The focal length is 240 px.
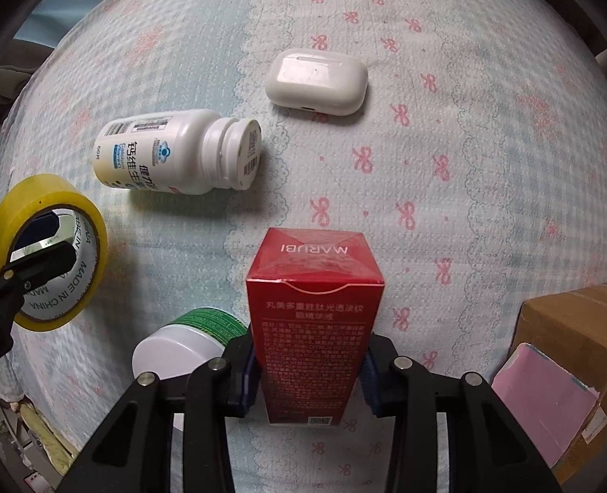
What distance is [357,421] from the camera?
140mm

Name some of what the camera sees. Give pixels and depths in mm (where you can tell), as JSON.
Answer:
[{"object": "red carton", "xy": [313, 326], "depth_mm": 74}, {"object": "cardboard box", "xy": [576, 341]}]

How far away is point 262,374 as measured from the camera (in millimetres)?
86

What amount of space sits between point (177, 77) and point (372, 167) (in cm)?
16.0

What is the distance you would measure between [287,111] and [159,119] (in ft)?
0.243

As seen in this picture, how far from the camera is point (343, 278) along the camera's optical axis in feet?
0.222

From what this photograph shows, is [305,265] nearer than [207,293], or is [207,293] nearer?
[305,265]

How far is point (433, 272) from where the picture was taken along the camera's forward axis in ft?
0.414

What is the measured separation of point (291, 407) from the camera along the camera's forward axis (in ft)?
0.318

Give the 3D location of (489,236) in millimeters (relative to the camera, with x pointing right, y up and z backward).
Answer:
(115, 7, -118)

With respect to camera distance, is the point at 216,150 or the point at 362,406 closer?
the point at 216,150

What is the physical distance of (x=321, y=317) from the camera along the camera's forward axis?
72mm

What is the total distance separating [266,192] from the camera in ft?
0.446

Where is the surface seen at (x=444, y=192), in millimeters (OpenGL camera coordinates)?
(81, 32, -122)

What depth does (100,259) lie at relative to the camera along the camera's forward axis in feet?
0.395

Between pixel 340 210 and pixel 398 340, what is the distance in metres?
0.086

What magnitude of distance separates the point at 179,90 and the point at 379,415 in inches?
8.64

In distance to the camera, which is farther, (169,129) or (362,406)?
(362,406)
